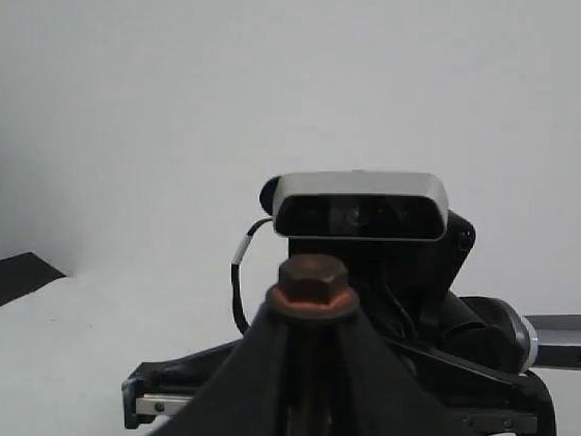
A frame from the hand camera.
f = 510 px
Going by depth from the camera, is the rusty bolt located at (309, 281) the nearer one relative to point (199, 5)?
Yes
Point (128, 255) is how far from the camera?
Around 79.4 centimetres
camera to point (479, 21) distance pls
Around 57.5 centimetres
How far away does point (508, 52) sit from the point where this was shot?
Around 57.7 centimetres
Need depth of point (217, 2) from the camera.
Around 64.9 centimetres
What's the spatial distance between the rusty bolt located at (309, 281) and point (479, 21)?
Around 57.1 centimetres
